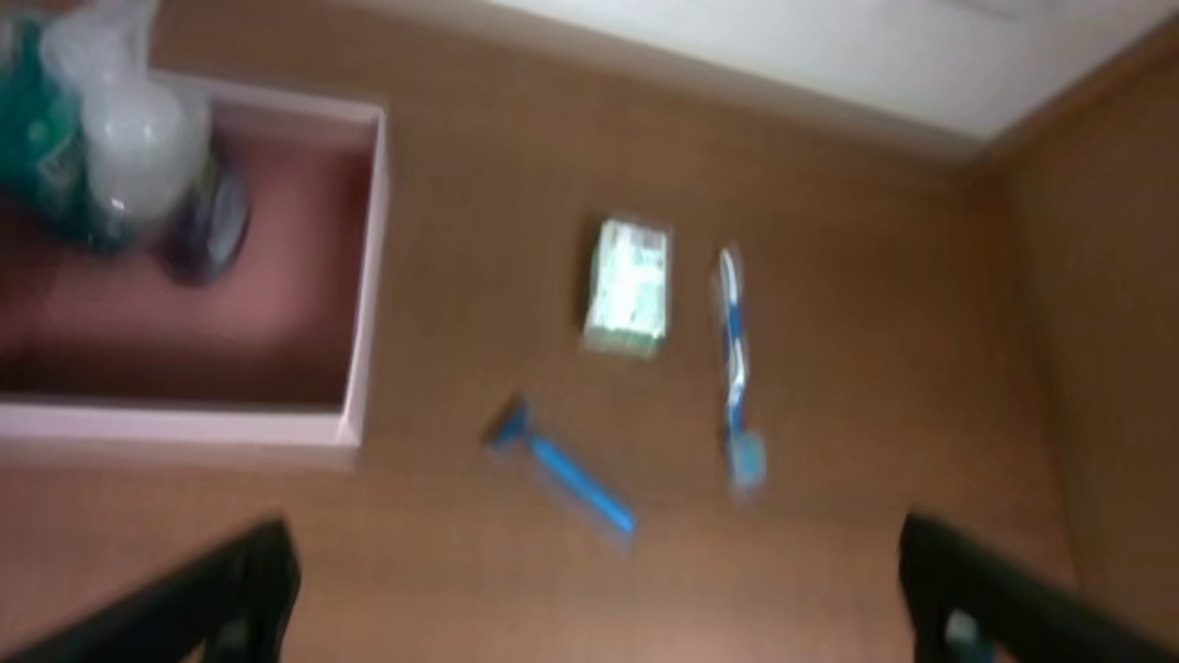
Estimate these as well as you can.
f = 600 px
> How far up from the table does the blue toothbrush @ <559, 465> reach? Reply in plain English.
It's 0.6 inches tall.
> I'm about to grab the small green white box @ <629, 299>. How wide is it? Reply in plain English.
roughly 2.3 inches
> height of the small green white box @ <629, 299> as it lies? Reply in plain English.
Its top is 1.2 inches up.
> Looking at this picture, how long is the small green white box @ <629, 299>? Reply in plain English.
About 3.9 inches, I think.
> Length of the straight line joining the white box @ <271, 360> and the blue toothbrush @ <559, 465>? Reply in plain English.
Somewhere around 7.9 inches.
